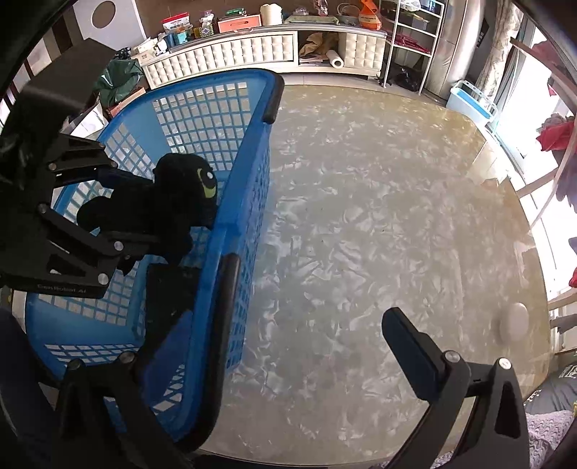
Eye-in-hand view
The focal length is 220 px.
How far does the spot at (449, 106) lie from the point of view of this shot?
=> Roughly 1.02 meters.
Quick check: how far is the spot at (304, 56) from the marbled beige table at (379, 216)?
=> Roughly 1.61 meters.
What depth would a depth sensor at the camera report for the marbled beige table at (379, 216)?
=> Roughly 0.23 meters.
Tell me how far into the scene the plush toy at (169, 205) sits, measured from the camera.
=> Roughly 0.15 meters.
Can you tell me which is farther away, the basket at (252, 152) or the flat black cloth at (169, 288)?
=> The flat black cloth.
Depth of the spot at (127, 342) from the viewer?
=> Roughly 0.16 meters.
